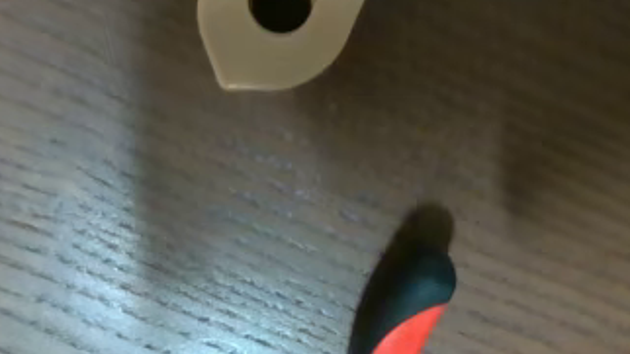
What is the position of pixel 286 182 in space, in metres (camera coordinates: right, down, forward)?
(-0.006, 0.001, 0.127)

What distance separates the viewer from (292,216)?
0.422 ft

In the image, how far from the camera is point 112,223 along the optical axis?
127mm

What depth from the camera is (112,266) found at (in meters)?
0.129

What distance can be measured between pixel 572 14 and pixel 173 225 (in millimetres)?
87

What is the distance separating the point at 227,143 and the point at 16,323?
2.36 inches

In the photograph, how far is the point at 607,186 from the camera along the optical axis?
0.130m

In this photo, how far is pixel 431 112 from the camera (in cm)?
12.6

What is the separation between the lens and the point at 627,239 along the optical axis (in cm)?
13.2

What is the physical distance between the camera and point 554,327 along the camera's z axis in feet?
0.445

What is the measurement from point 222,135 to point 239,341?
4.4 centimetres

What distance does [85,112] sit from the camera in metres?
0.123

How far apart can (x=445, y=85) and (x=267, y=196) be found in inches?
1.61

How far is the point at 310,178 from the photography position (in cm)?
12.7

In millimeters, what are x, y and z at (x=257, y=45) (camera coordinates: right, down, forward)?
(-9, -21, 105)

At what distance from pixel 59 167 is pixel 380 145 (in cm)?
6.4

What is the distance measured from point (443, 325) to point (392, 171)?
36mm

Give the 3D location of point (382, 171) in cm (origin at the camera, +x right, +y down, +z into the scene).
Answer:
(1.3, -0.1, 12.7)
